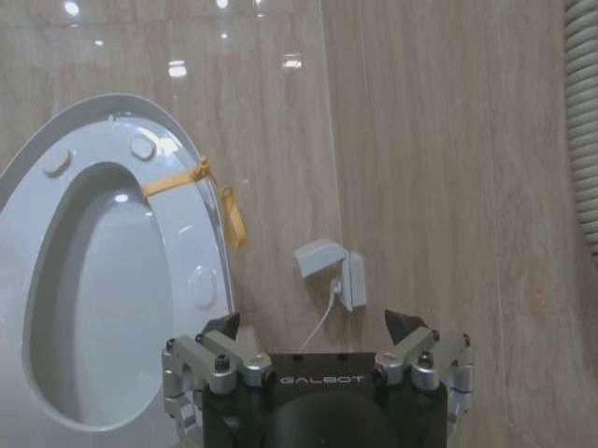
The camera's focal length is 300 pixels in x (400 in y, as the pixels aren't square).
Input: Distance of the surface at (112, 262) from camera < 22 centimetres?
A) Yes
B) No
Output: B
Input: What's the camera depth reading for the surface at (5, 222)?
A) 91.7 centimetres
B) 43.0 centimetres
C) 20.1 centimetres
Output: B
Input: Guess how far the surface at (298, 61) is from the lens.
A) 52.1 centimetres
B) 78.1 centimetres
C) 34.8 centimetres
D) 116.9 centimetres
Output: B
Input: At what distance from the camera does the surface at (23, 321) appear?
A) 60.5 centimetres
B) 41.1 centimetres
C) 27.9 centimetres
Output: B
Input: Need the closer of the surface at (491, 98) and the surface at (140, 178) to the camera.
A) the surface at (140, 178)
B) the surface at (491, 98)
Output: B
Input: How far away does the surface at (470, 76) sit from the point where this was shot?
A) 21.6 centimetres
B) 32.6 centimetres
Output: B
